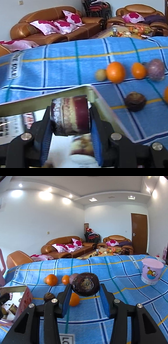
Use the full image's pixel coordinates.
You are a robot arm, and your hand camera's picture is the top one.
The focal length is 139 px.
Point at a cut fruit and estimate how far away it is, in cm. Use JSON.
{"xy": [69, 115], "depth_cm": 9.7}
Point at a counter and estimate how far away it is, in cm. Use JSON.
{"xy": [154, 135], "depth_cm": 15.9}
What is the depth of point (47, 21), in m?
2.179
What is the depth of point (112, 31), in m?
1.839
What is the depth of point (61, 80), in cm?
30.8
